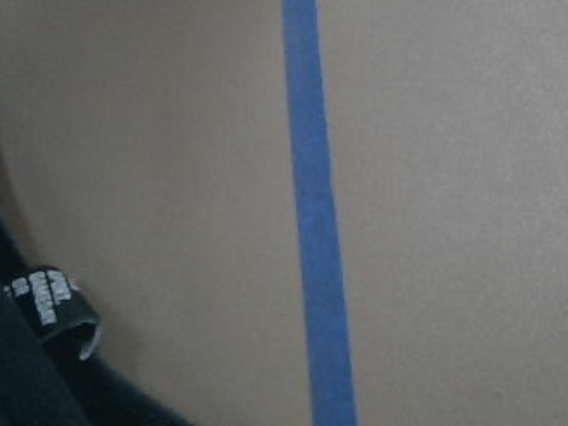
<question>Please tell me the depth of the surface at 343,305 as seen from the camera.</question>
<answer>19.4 centimeters</answer>
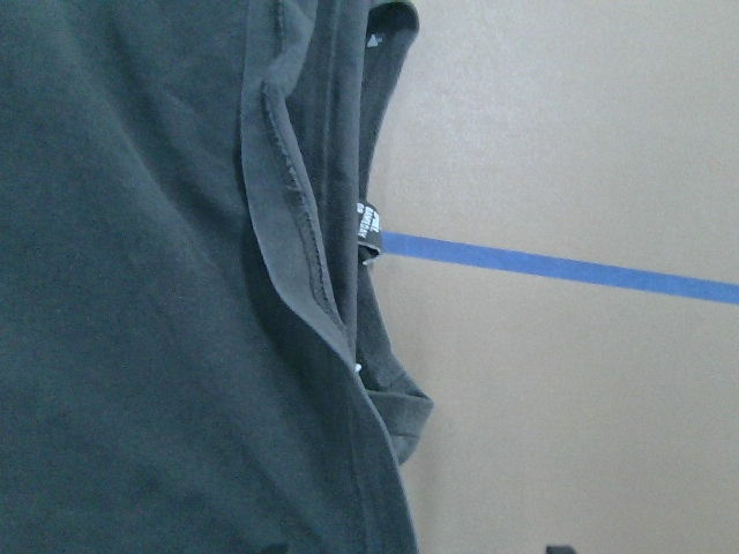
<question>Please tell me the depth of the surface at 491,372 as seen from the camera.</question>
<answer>23.5 centimeters</answer>
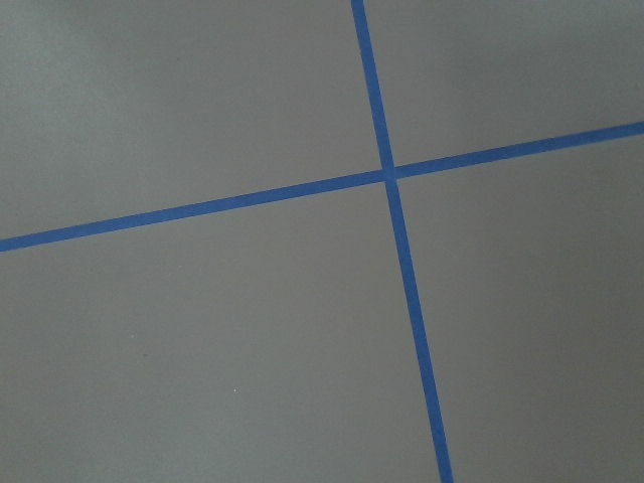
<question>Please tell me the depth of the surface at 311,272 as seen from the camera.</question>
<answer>38.0 centimeters</answer>
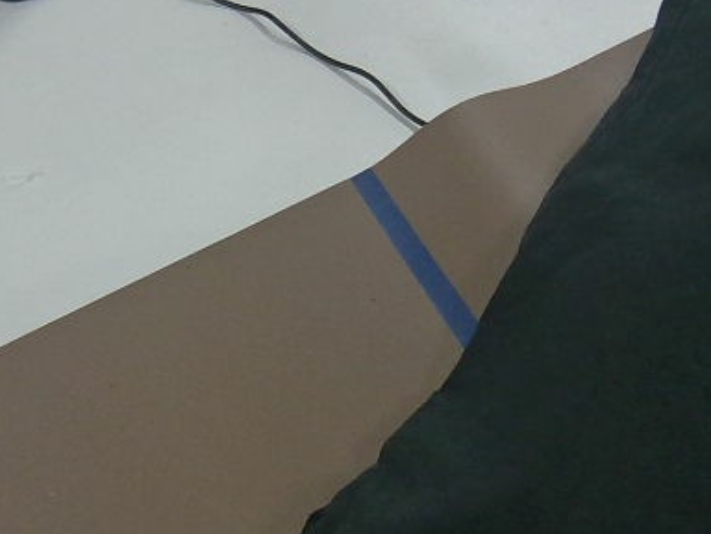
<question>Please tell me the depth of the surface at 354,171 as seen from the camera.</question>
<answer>50.7 centimeters</answer>
